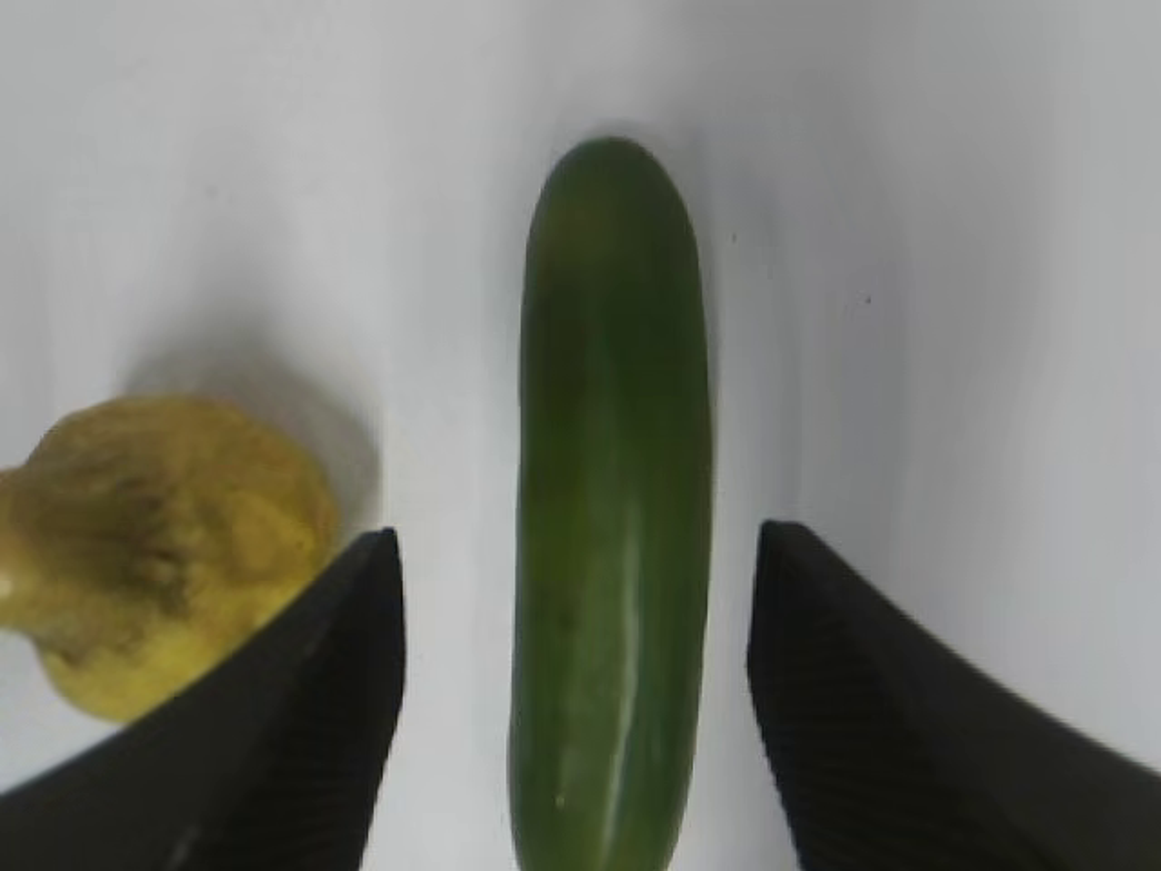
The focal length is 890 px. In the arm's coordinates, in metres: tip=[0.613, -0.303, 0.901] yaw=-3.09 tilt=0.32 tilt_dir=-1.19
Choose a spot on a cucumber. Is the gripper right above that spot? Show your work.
Cucumber: pixel (614, 454)
Where the gripper would land: (602, 490)
Gap right in the image ≈ 0.002 m
Gap up in the image ≈ 0.008 m
Image right, in the arm's axes = (cos(yaw), sin(yaw)) = (cos(-3.09), sin(-3.09)) = (-0.999, -0.052)
Image up, in the arm's axes = (-sin(yaw), cos(yaw)) = (0.052, -0.999)
Move = gap right × image right + gap up × image up = 0.002 × (-0.999, -0.052) + 0.008 × (0.052, -0.999) = (-0.002, -0.008) m
New position = tip + move = (0.613, -0.303) + (-0.002, -0.008) = (0.611, -0.311) m
Length of the move = √((-0.002)² + (-0.008)²) = 0.008 m
Lined up (within 0.02 m)? 0.008 < 0.02, so yes
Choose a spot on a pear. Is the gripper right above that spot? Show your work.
Pear: pixel (175, 538)
Where the gripper would land: (602, 490)
Gap right in the image ≈ -0.082 m
Gap up in the image ≈ -0.007 m
Image right, in the arm's axes = (cos(yaw), sin(yaw)) = (cos(-3.09), sin(-3.09)) = (-0.999, -0.052)
Image up, in the arm's axes = (-sin(yaw), cos(yaw)) = (0.052, -0.999)
Move = gap right × image right + gap up × image up = -0.082 × (-0.999, -0.052) + (-0.007) × (0.052, -0.999) = (0.082, 0.011) m
New position = tip + move = (0.613, -0.303) + (0.082, 0.011) = (0.695, -0.292) m
Length of the move = √(0.082² + 0.011²) = 0.083 m
Lined up (within 0.02 m)? 0.083 ≥ 0.02, so no
